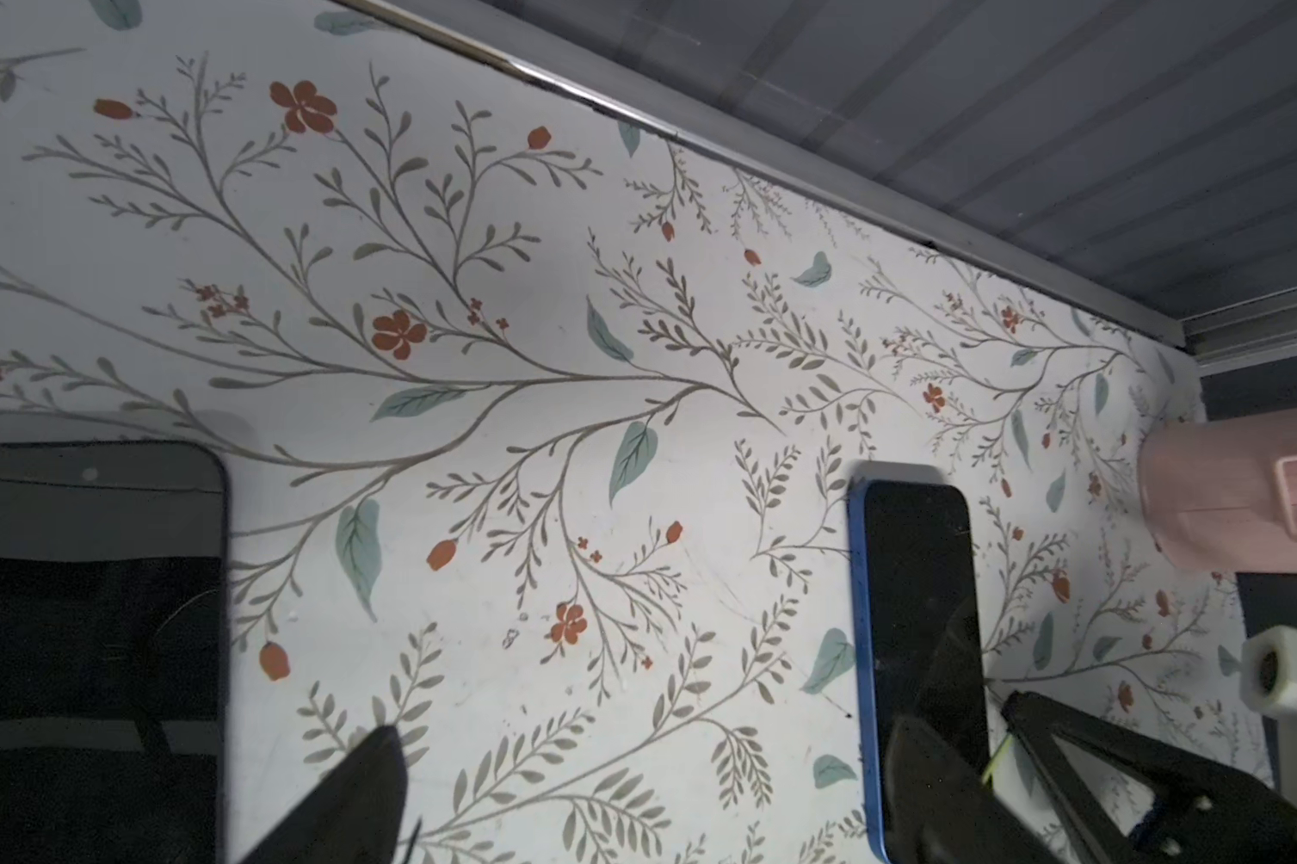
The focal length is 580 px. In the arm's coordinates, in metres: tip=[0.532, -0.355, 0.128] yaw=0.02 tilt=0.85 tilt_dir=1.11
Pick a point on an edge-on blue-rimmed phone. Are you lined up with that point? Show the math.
Edge-on blue-rimmed phone: pixel (910, 521)
Going straight down, the gripper lands at: (491, 675)
Offset right in the picture ≈ 0.185 m
Offset up in the picture ≈ 0.051 m
Picture right, in the arm's axes = (cos(yaw), sin(yaw)) = (cos(0.02), sin(0.02)) = (1.000, 0.020)
Picture up, in the arm's axes = (-sin(yaw), cos(yaw)) = (-0.020, 1.000)
Move = offset right × picture right + offset up × picture up = 0.185 × (1.000, 0.020) + 0.051 × (-0.020, 1.000) = (0.184, 0.055) m
Goal = tip + move = (0.532, -0.355) + (0.184, 0.055) = (0.716, -0.300) m
Distance to move = √(0.184² + 0.055²) = 0.192 m
Lined up (within 0.02 m)? 0.192 ≥ 0.02, so no
